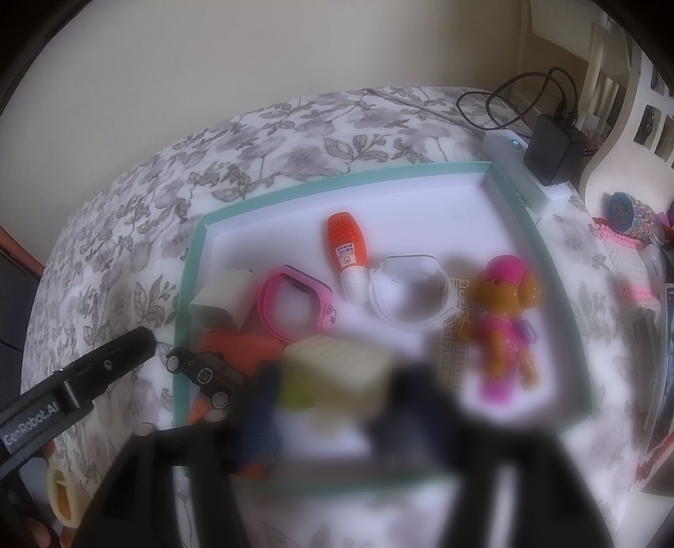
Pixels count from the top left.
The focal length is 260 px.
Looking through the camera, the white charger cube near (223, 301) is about 16.2 cm away.
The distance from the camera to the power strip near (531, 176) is 18.3 cm.
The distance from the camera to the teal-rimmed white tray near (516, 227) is 18.2 cm.
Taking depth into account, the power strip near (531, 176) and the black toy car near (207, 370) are 31.4 cm apart.
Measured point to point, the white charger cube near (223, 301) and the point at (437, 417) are 14.6 cm apart.
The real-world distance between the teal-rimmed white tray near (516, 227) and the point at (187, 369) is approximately 27.1 cm.
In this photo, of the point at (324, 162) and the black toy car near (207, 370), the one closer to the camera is the black toy car near (207, 370).
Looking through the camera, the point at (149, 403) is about 18.2 cm away.
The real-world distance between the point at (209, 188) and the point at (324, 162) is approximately 15.1 cm.
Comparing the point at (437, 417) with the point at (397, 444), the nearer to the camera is the point at (437, 417).
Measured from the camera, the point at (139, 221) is 29.4 cm away.
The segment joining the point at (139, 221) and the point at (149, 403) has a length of 27.4 cm.
